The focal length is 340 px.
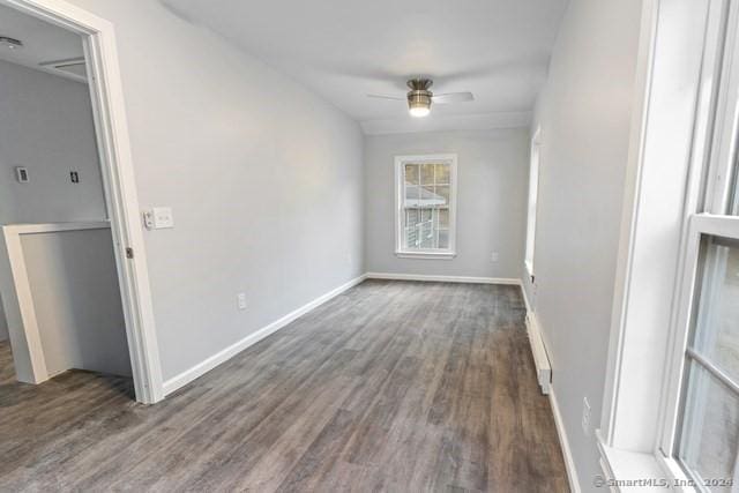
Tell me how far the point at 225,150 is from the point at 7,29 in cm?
155

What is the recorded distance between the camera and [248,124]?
112 inches

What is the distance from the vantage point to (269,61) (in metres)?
2.96

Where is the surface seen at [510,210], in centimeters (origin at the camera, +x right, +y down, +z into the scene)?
(207, -52, 500)

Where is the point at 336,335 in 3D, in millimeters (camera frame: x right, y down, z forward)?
(-312, 842, 3238)

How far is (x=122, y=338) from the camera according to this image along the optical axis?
8.39 ft

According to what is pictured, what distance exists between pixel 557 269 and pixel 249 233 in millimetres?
2335

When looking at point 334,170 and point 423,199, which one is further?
point 423,199

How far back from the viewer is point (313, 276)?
4012 mm

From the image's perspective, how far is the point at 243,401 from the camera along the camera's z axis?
214 centimetres

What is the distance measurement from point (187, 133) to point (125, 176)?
551 mm

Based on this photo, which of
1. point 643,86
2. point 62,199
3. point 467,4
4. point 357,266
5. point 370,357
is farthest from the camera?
point 357,266

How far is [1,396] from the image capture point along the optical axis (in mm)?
2189

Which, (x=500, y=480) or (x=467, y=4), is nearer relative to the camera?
(x=500, y=480)

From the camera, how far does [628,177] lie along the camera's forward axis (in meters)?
0.96

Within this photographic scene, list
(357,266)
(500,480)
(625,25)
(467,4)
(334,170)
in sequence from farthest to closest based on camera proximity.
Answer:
(357,266), (334,170), (467,4), (500,480), (625,25)

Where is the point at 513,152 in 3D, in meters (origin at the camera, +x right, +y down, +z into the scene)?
(2.05, -1.33, 4.87)

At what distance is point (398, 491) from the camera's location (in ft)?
4.77

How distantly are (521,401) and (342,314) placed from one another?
2130 millimetres

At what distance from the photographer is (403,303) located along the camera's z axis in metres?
4.27

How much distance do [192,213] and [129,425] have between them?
131 cm

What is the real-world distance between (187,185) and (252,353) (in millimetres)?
1417

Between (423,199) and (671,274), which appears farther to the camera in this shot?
(423,199)
